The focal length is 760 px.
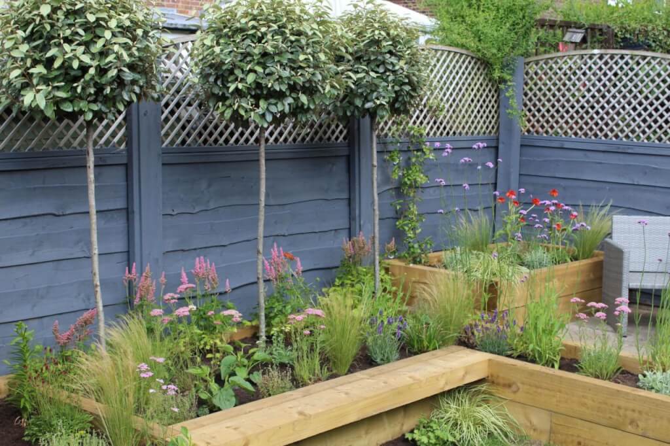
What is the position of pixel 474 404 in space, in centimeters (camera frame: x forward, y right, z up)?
(436, 80, -104)

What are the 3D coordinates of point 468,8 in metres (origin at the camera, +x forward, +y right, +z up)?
(7.05, 1.24, 1.99)

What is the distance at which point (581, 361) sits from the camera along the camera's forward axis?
4309 mm

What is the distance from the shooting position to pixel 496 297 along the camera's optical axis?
209 inches

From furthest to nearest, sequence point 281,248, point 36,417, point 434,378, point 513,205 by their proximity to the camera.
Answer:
point 513,205 → point 281,248 → point 434,378 → point 36,417

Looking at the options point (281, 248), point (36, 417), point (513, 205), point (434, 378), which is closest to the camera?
point (36, 417)

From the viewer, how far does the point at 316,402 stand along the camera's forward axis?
3.65m

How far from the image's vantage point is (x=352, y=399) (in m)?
3.72

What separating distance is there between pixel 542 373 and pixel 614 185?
9.97 feet

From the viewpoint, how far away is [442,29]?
7336 mm

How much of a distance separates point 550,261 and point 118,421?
359 centimetres

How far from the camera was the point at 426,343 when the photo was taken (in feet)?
15.4

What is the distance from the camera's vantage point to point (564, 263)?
605 centimetres

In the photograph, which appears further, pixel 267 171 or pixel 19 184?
pixel 267 171

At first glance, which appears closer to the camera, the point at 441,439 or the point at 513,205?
the point at 441,439

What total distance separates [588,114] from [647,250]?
178 cm

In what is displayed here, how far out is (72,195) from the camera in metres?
4.19

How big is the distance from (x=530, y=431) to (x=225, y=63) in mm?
2688

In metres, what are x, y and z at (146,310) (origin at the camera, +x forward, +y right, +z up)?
(4.26, -1.06, -0.49)

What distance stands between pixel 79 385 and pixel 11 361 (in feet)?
2.18

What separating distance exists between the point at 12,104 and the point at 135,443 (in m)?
1.78

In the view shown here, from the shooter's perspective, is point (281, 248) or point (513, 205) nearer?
point (281, 248)

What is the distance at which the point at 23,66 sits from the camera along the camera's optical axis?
3494 mm
